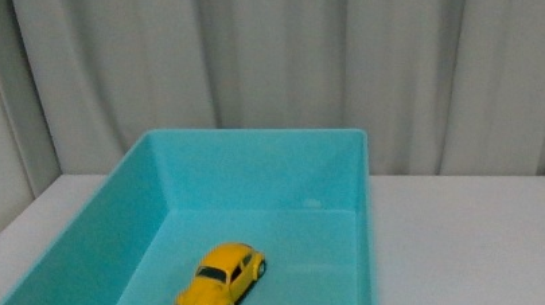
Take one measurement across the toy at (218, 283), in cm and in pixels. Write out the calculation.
Physical span: about 4.5 cm
Edge pixels: (197, 268), (240, 299)
Span in the image = sqrt((240 - 197)^2 + (299 - 268)^2) = 53 px
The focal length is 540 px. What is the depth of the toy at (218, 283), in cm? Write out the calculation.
Depth = focal length * physical span / span in the image = 540 * 4.5 / 53 = 45.8 cm
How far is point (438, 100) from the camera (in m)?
0.625
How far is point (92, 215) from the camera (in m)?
0.450
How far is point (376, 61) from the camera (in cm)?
59.2
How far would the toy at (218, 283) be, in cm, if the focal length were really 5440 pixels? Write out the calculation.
Depth = focal length * physical span / span in the image = 5440 * 4.5 / 53 = 461.9 cm
